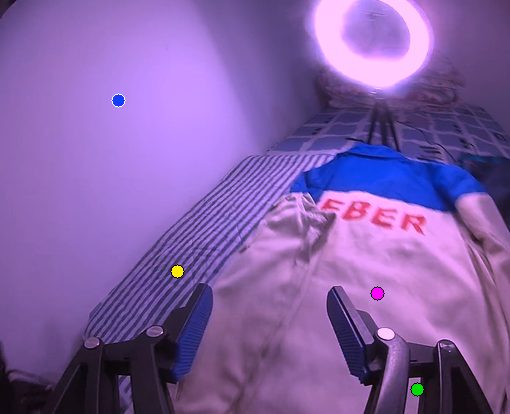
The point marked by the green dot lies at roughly 0.116 meters from the camera.
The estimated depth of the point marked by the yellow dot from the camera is 0.375 meters.
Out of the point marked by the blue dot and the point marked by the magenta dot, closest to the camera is the point marked by the magenta dot.
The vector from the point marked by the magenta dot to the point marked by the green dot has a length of 0.123 meters.
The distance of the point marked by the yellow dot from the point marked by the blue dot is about 0.419 meters.
